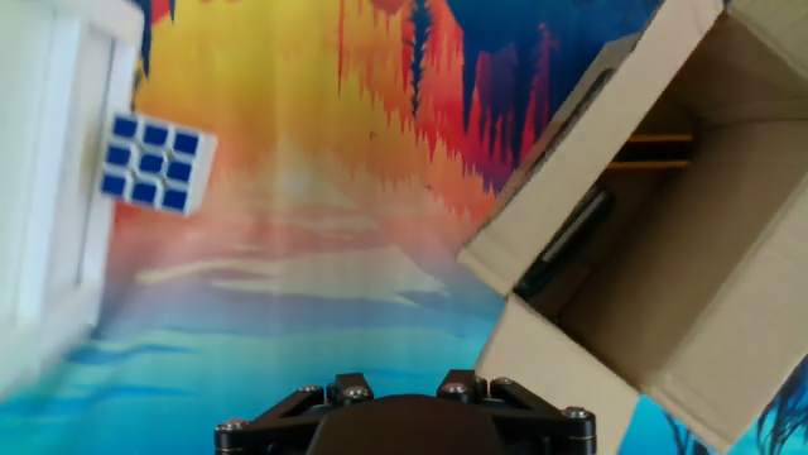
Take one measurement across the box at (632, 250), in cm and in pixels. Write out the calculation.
True size ≈ 21.7 cm
Endpoints: (632, 37), (632, 413)
Size in pixels = 413 − 37 = 376 px
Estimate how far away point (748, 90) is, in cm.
38.9
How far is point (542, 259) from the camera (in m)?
0.446
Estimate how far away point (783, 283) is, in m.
0.336
